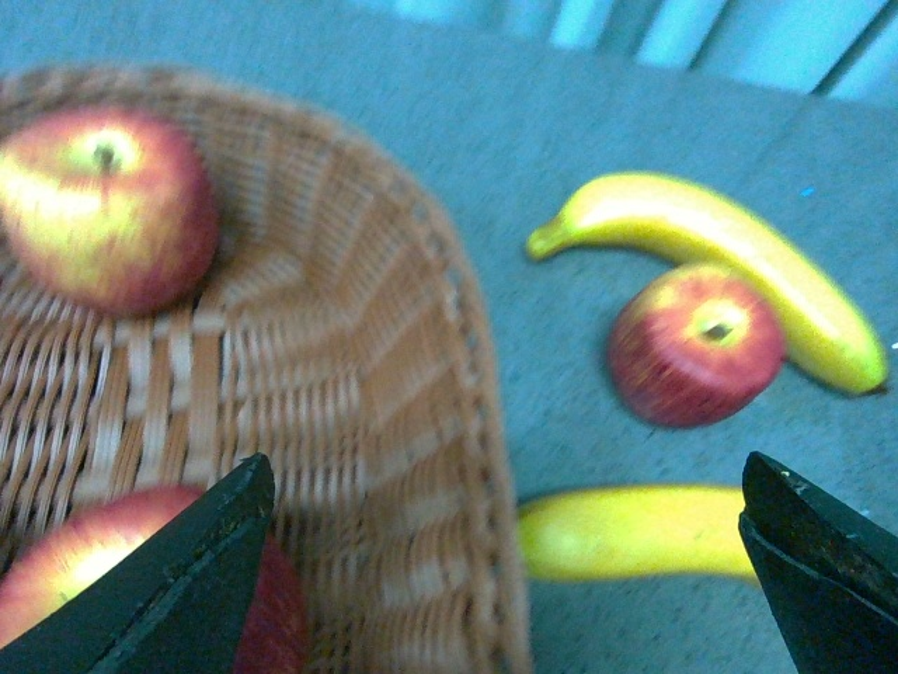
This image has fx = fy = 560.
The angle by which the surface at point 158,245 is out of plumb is 14 deg.
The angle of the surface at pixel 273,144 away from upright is 29 deg.
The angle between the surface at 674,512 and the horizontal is 9 deg.
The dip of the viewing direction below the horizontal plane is 56 deg.
